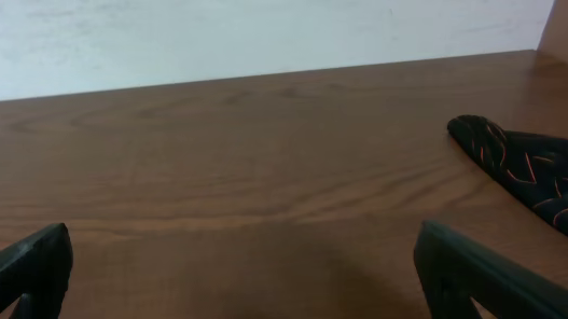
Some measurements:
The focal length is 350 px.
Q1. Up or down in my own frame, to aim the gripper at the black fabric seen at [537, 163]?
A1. down

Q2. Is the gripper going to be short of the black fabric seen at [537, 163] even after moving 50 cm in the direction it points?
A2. no

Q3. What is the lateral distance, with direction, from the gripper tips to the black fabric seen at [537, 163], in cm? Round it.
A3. right 29 cm

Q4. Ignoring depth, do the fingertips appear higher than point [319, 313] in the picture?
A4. yes

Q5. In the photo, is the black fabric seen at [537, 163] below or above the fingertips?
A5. above

